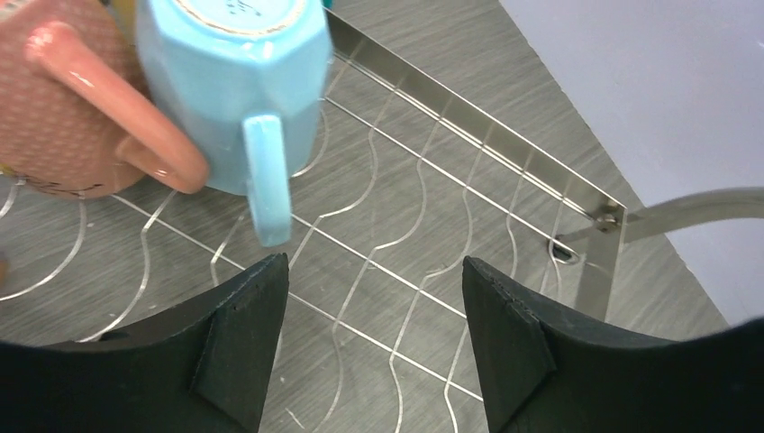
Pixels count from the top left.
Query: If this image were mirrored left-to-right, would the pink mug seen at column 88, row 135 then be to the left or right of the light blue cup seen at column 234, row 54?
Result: right
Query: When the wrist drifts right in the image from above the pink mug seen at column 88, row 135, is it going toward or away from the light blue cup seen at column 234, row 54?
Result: toward
